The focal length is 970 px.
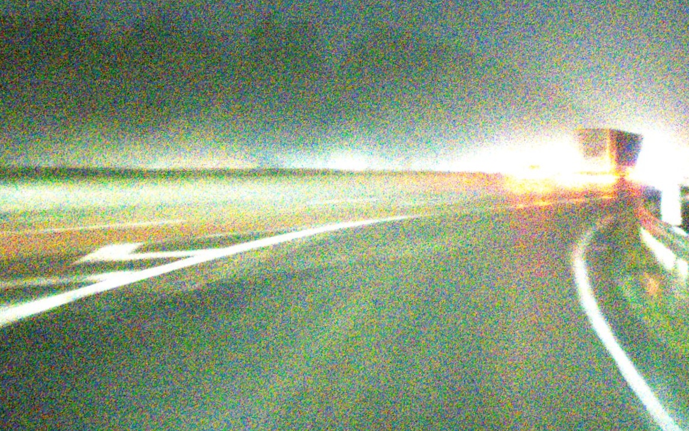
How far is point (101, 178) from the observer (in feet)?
111

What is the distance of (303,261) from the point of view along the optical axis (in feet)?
46.6

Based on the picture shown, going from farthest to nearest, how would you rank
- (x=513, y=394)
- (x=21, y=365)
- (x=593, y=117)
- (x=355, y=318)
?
(x=593, y=117), (x=355, y=318), (x=21, y=365), (x=513, y=394)

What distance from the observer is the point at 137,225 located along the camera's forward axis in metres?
22.1

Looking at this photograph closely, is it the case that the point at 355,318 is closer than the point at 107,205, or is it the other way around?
the point at 355,318

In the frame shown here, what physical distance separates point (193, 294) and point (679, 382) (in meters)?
5.26

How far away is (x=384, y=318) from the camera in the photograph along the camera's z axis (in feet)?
30.4

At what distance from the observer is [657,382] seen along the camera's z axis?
6.84m

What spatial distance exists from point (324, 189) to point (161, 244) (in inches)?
1224

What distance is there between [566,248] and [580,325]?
859cm

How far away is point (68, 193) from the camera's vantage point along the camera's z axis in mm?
32534

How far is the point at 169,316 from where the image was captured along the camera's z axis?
9011 millimetres

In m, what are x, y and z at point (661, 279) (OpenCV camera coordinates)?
(3.85, 0.74, 11.59)

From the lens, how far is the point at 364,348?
7.67 meters

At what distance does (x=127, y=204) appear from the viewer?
34.9 meters

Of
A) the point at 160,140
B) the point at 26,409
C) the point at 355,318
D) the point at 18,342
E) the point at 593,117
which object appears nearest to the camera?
the point at 26,409

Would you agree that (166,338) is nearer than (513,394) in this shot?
No

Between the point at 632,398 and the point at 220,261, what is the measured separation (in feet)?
29.2

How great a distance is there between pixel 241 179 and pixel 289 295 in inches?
1215

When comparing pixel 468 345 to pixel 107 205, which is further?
pixel 107 205

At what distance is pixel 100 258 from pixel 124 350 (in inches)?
274

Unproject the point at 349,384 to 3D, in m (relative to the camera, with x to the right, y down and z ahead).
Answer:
(0.04, 1.07, 6.56)

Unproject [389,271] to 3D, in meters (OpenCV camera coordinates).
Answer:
(0.61, 0.72, 13.19)
